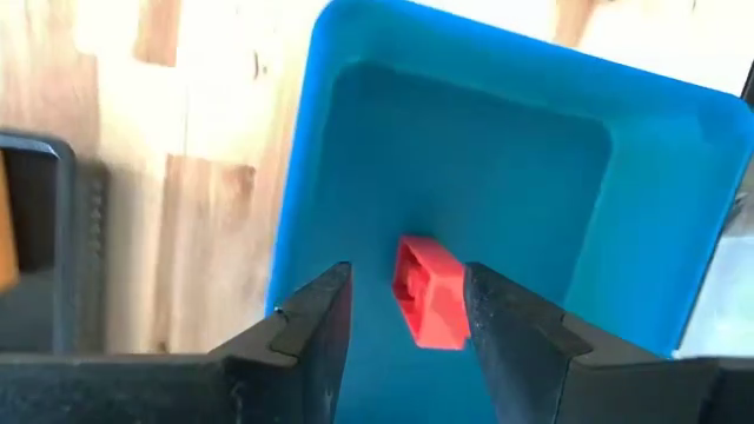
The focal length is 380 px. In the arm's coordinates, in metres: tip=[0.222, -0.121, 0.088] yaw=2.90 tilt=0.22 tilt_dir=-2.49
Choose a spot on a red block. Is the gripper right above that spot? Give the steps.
Red block: at (427, 293)
Spot straight below the gripper: (372, 217)
Gap right in the picture ≈ 0.014 m
Gap up in the picture ≈ -0.017 m
Picture right, in the arm's axes = (cos(yaw), sin(yaw)) = (cos(2.90), sin(2.90)) = (-0.971, 0.239)
Picture up, in the arm's axes = (-sin(yaw), cos(yaw)) = (-0.239, -0.971)
Move = gap right × picture right + gap up × picture up = 0.014 × (-0.971, 0.239) + (-0.017) × (-0.239, -0.971) = (-0.010, 0.020) m
Goal = tip + move = (0.222, -0.121) + (-0.010, 0.020) = (0.212, -0.101) m
Distance to move = √((-0.010)² + 0.020²) = 0.022 m
Lined up (within 0.02 m)? 0.022 ≥ 0.02, so no
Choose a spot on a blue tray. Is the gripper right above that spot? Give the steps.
Blue tray: at (660, 140)
Spot straight below the gripper: (372, 217)
Gap right in the picture ≈ 0.146 m
Gap up in the picture ≈ 0.041 m
Picture right, in the arm's axes = (cos(yaw), sin(yaw)) = (cos(2.90), sin(2.90)) = (-0.971, 0.239)
Picture up, in the arm's axes = (-sin(yaw), cos(yaw)) = (-0.239, -0.971)
Move = gap right × picture right + gap up × picture up = 0.146 × (-0.971, 0.239) + 0.041 × (-0.239, -0.971) = (-0.152, -0.005) m
Goal = tip + move = (0.222, -0.121) + (-0.152, -0.005) = (0.070, -0.126) m
Distance to move = √((-0.152)² + (-0.005)²) = 0.152 m
Lined up (within 0.02 m)? 0.152 ≥ 0.02, so no
